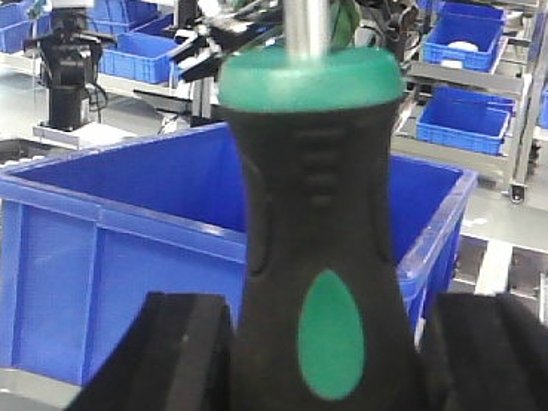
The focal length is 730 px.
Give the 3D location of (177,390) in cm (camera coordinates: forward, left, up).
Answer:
(9.1, 1.1, -2.2)

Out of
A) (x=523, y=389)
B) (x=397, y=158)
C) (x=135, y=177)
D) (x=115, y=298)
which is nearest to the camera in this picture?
(x=523, y=389)

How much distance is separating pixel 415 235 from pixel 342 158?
85.3 cm

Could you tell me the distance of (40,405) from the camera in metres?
0.602

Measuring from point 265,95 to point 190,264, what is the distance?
0.463m

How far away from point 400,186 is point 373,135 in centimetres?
84.9

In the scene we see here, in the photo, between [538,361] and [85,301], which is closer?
[538,361]

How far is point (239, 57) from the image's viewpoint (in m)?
0.099

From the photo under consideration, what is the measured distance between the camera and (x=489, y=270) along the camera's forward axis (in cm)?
102.0

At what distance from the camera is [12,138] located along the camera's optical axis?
143.6 centimetres

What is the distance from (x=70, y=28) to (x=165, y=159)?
0.692 metres

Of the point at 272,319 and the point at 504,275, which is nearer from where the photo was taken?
the point at 272,319

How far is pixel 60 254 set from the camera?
0.594 meters

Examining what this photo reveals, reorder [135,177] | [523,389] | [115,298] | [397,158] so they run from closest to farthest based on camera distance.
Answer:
[523,389] → [115,298] → [135,177] → [397,158]

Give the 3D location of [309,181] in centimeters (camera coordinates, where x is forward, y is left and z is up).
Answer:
(10.0, -0.5, 0.3)

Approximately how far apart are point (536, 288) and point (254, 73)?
98.2 cm

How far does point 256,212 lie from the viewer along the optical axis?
105 mm

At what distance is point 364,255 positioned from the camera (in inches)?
4.06

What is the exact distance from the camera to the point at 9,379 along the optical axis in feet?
2.017

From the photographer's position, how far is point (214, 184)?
3.175ft

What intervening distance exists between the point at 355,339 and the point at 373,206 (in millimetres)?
18

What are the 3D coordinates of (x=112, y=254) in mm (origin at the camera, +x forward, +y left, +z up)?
(576, 122, -37)
